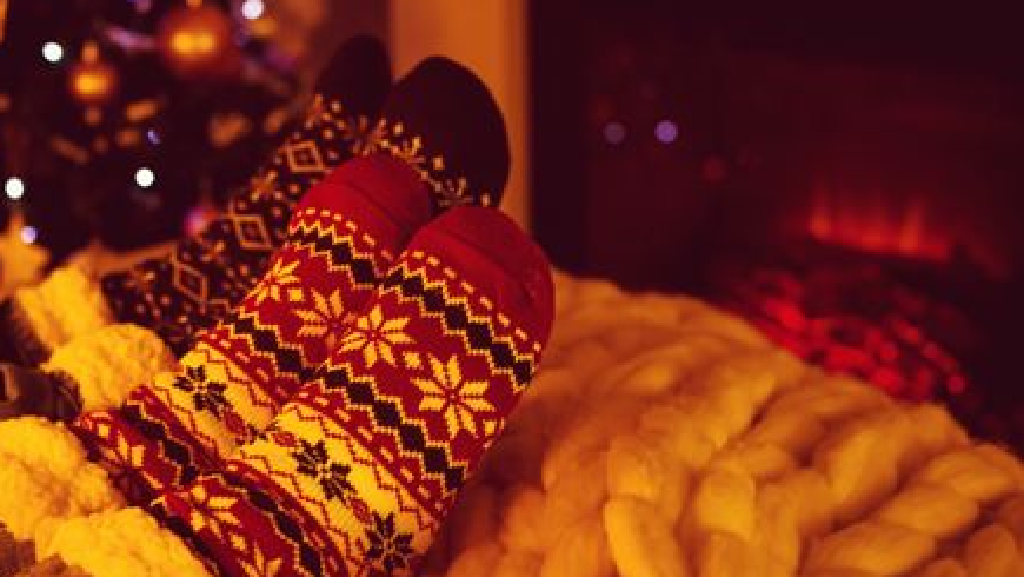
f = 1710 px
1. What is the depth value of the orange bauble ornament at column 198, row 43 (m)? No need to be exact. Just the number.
1.7
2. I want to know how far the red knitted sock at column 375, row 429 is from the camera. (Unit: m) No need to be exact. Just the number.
1.0
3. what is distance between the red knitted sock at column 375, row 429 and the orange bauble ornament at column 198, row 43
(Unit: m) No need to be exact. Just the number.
0.7
